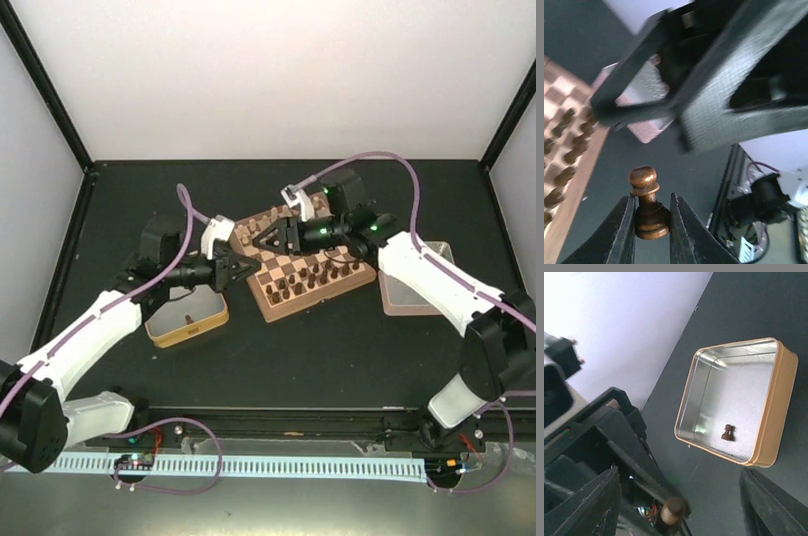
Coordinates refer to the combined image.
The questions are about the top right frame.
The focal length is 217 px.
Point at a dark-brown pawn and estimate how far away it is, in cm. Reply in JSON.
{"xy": [648, 204], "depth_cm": 8.9}
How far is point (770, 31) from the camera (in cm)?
6.2
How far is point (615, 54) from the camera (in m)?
0.567
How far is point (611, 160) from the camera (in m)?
0.380
